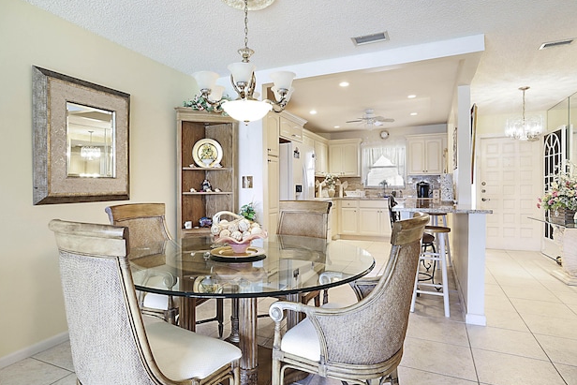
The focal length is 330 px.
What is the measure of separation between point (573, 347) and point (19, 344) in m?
3.83

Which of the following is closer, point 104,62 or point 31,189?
point 31,189

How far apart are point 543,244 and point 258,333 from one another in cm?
532

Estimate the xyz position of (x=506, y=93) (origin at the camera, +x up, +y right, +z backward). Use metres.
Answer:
(1.35, 2.97, -4.51)

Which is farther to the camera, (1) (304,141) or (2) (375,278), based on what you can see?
(1) (304,141)

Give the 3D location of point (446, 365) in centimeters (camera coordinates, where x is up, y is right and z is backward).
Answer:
(-109, 99, -209)

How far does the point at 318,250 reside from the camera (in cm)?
211

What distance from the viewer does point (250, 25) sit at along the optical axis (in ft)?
8.48

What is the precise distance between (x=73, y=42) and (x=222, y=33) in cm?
116

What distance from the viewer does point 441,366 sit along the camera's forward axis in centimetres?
208

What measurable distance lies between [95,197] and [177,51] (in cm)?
152

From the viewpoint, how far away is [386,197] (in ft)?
23.1

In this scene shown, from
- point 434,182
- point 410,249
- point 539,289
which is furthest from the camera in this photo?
point 434,182

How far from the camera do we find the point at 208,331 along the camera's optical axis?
260 centimetres

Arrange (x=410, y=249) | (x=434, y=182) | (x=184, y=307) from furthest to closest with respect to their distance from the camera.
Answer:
(x=434, y=182) > (x=184, y=307) > (x=410, y=249)

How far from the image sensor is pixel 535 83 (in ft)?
13.5

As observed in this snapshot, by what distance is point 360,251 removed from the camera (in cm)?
212

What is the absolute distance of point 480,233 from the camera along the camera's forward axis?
278cm

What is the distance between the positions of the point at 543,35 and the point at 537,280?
2758mm

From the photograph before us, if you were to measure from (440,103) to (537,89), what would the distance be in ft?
3.85

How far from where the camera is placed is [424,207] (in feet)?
10.5

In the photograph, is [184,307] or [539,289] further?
[539,289]

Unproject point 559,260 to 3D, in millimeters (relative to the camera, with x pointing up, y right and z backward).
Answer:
(-950, 3767, -4620)
